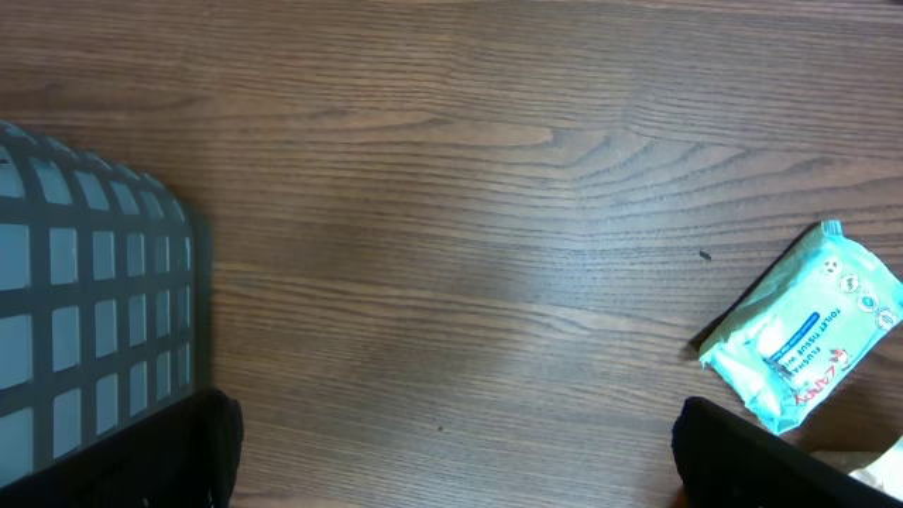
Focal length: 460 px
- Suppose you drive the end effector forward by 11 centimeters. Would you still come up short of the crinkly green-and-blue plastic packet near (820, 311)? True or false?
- true
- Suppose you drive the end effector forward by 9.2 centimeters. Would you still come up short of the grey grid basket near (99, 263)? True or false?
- true
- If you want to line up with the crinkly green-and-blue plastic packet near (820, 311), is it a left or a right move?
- Right, judging by the image.
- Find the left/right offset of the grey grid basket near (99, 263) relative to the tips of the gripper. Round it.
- Maybe 0.17 meters to the left.
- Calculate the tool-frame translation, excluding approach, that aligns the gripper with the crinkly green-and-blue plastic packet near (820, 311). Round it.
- You'd move 0.23 meters to the right and 0.08 meters down.
